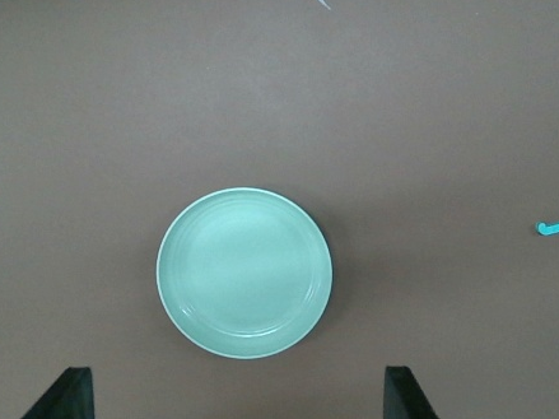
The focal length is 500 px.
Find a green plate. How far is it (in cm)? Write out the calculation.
Position in the image: (243, 261)
Opposite edges: (157, 273), (331, 273)
Apparent size = 331 − 157 = 174 px
Actual size ≈ 19.8 cm
Distance = focal length × actual size / apparent size = 500 × 19.8 / 174 = 56.9 cm
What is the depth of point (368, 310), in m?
0.58
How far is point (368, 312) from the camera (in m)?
0.58
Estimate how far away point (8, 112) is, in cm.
56.9
